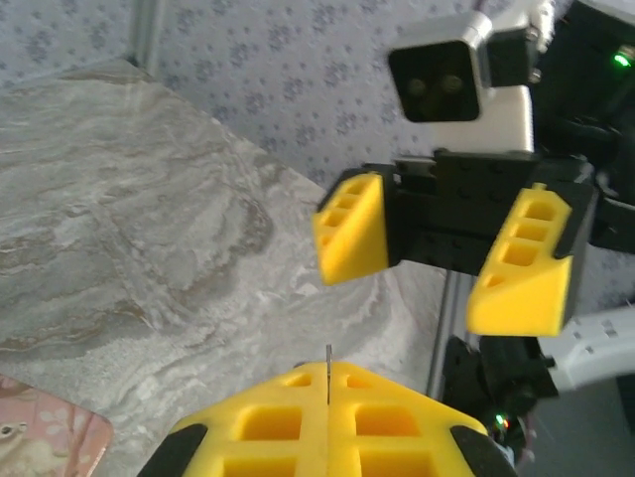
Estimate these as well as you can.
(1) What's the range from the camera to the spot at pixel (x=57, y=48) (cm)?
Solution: 60.4 centimeters.
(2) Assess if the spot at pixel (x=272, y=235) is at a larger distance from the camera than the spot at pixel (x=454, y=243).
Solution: Yes.
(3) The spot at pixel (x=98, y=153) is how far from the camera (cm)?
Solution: 53.5 centimeters.
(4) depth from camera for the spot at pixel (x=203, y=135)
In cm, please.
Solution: 66.2 centimeters.
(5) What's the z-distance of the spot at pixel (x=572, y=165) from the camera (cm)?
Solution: 16.6 centimeters.
